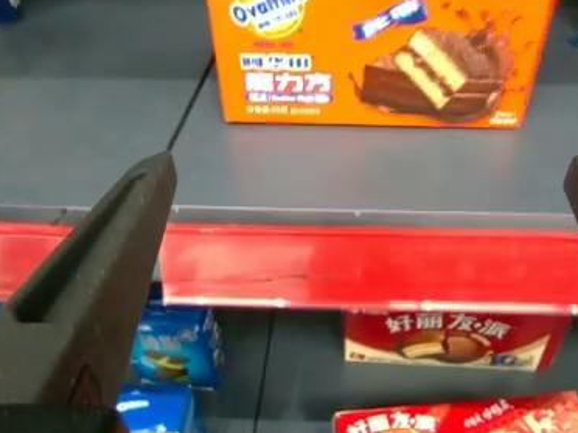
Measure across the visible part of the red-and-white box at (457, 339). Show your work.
Physical span: about 27.7 cm
Endpoints: (344, 335), (560, 344)
Apparent span = sqrt((560 - 344)^2 + (344 - 335)^2) = 216 px
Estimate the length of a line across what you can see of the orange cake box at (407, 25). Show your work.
Physical span: about 18.9 cm
Endpoints: (212, 21), (547, 28)
Apparent span = sqrt((547 - 212)^2 + (28 - 21)^2) = 335 px
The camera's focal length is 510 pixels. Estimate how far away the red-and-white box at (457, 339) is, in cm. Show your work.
Distance from the camera = focal length * physical span / apparent span = 510 * 27.7 / 216 = 65.4 cm
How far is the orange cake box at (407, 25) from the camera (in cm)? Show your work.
Distance from the camera = focal length * physical span / apparent span = 510 * 18.9 / 335 = 28.8 cm
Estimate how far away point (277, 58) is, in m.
0.301
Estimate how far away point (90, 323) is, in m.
0.079
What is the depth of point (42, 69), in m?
0.385
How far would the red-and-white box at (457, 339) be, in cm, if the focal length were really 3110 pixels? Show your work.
Distance from the camera = focal length * physical span / apparent span = 3110 * 27.7 / 216 = 398.8 cm
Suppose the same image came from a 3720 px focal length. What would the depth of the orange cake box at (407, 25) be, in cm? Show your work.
Distance from the camera = focal length * physical span / apparent span = 3720 * 18.9 / 335 = 209.9 cm
